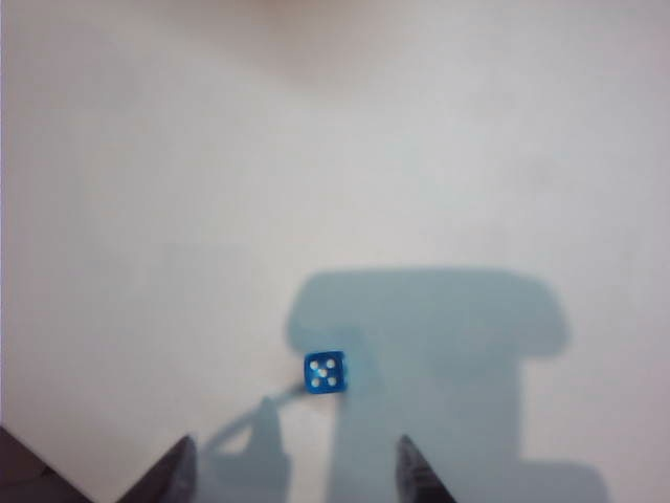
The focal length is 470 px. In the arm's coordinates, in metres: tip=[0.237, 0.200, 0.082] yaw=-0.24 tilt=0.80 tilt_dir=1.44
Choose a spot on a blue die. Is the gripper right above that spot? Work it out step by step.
Blue die: at (326, 371)
Going straight down, the gripper lands at: (330, 413)
Offset right in the picture ≈ 0.000 m
Offset up in the picture ≈ 0.012 m
Picture right, in the arm's axes = (cos(yaw), sin(yaw)) = (cos(-0.24), sin(-0.24)) = (0.971, -0.238)
Picture up, in the arm's axes = (-sin(yaw), cos(yaw)) = (0.238, 0.971)
Move = offset right × picture right + offset up × picture up = 0.000 × (0.971, -0.238) + 0.012 × (0.238, 0.971) = (0.003, 0.012) m
Target = tip + move = (0.237, 0.200) + (0.003, 0.012) = (0.240, 0.212) m
Length of the move = √(0.003² + 0.012²) = 0.012 m
Lined up (within 0.02 m)? 0.012 < 0.02, so yes
